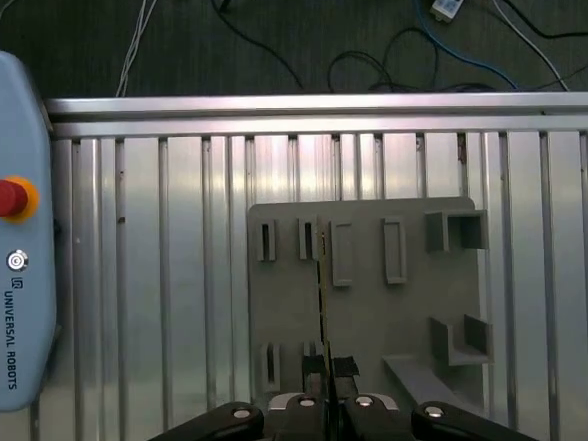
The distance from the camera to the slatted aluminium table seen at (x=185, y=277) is 36.2 cm.
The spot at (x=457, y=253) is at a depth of 35.9 cm.
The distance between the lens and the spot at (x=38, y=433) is 36.0 cm.
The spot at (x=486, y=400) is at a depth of 36.1 cm.
